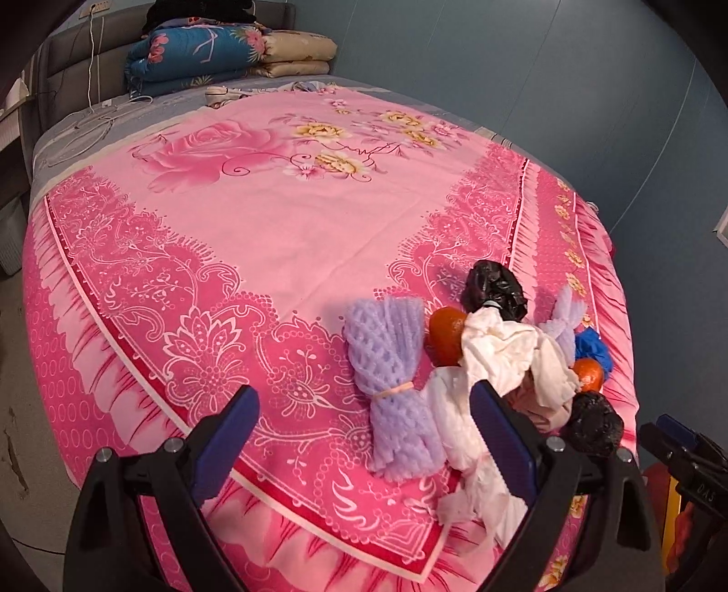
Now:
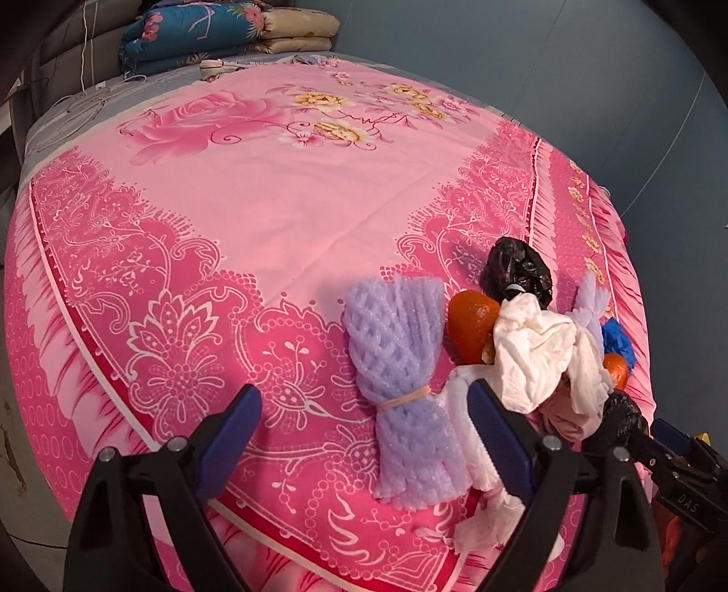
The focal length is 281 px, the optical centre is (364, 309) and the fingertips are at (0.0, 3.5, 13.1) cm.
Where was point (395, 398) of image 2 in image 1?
[384, 391]
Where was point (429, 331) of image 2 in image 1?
[411, 339]
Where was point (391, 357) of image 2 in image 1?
[381, 358]
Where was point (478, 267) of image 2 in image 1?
[460, 287]
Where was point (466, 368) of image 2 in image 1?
[443, 369]
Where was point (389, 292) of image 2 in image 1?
[380, 309]
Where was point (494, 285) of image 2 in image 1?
[472, 302]
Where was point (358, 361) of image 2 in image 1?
[355, 363]
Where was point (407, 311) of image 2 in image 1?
[394, 324]
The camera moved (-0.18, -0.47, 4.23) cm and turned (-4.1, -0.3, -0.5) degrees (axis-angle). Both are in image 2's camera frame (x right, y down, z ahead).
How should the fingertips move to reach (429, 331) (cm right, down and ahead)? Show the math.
In image 1: (411, 339)
Lens distortion: small
With the camera's turn undone = (411, 339) rotated by (4.1, 0.3, 0.5) degrees = (412, 319)
Disparity in x = 412 - 429 = -17 px
Pixels from centre = 412 - 364 = 48 px
Depth = (focal length * move right - pixels from centre * move ahead) / disparity = (281 * (-0.18) - 48 * 4.23) / (-17) = (-50.58 - 203.04) / (-17) = -253.62 / (-17) = 14.9 cm
Right of the camera = (x - centre x) * depth / focal length = (429 - 364) * 14.9 / 281 = 3.4 cm
Down from the camera = (y - centre y) * depth / focal length = (331 - 309) * 14.9 / 281 = 1.2 cm
From the fingertips = (right, down, depth) - fingertips = (3.4, 1.2, 14.9) - (0.0, 3.5, 13.1) = (3.4, -2.3, 1.8) cm
Between the fingers? no
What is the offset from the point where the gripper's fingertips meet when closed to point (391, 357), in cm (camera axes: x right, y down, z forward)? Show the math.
In image 1: (381, 358)
Lens distortion: small
With the camera's turn undone = (381, 358) rotated by (4.1, 0.3, 0.5) degrees = (382, 338)
Disparity in y = 338 - 357 = -19 px
Pixels from centre = 338 - 309 = 29 px
Depth = (focal length * move down - pixels from centre * move ahead) / disparity = (281 * (-0.47) - 29 * 4.23) / (-19) = (-132.07 - 122.67) / (-19) = -254.74 / (-19) = 13.4 cm
Right of the camera = (x - centre x) * depth / focal length = (391 - 364) * 13.4 / 281 = 1.3 cm
Down from the camera = (y - centre y) * depth / focal length = (357 - 309) * 13.4 / 281 = 2.3 cm
From the fingertips = (right, down, depth) - fingertips = (1.3, 2.3, 13.4) - (0.0, 3.5, 13.1) = (1.3, -1.2, 0.3) cm
Between the fingers? maybe
